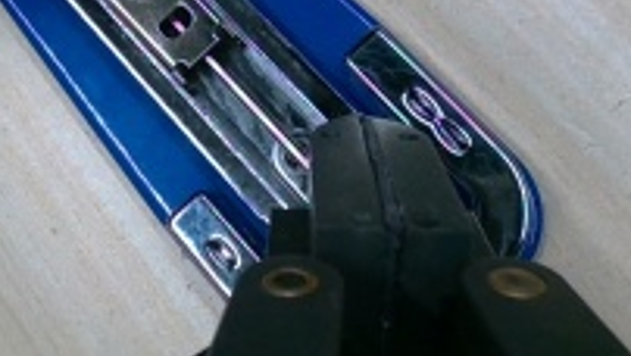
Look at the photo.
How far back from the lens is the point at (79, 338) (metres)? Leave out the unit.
0.139
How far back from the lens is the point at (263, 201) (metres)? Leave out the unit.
0.126
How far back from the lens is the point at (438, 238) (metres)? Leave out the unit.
0.078
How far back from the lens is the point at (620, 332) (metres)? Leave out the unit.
0.127
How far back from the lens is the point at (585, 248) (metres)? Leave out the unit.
0.129
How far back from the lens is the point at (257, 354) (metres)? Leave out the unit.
0.062
